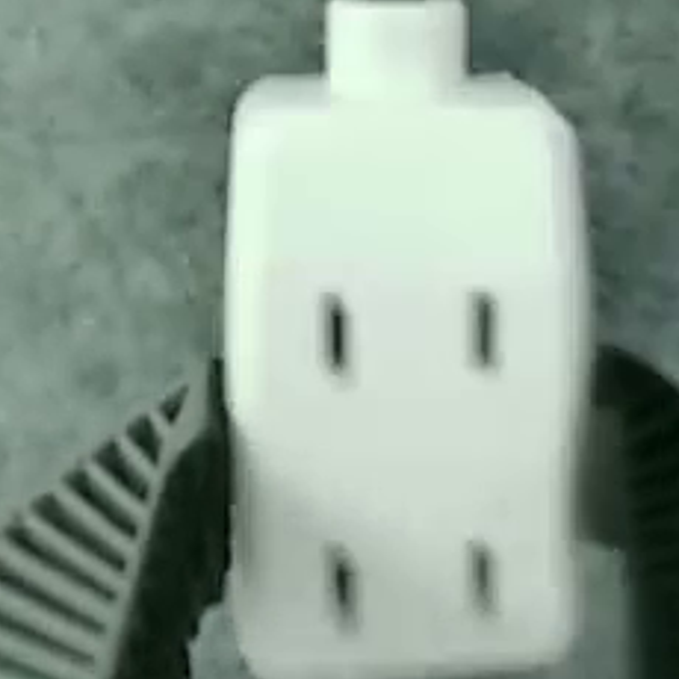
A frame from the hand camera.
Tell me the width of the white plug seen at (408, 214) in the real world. Approximately 1.2 in.
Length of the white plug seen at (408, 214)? Best guess, 2.2 in.
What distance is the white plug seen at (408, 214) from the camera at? It's roughly 4.2 in from the lens.
